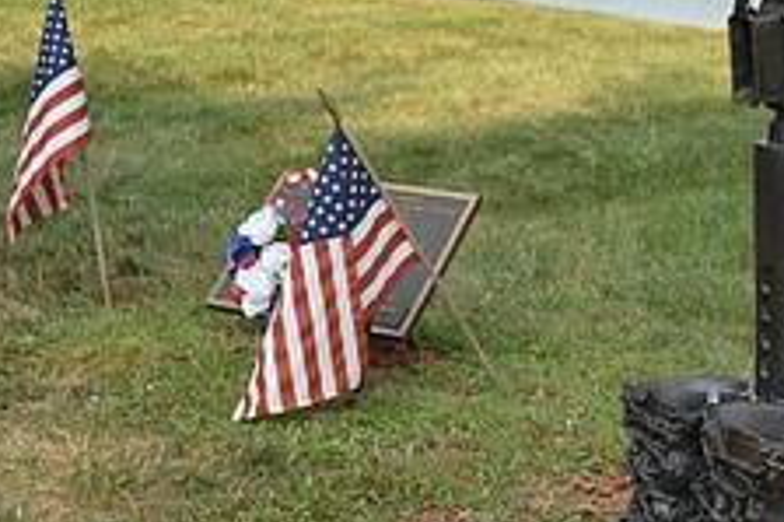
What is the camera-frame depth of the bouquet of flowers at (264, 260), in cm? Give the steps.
Opposite edges: (267, 203), (247, 319)
True size parallel to the image plane ≈ 31.5 cm
Size in the image = √((267 − 247)² + (319 − 203)²) = 118 px
Focal length ≈ 2380 px
Depth = focal length × true size ÷ size in the image = 2380 × 31.5 ÷ 118 = 635.3 cm
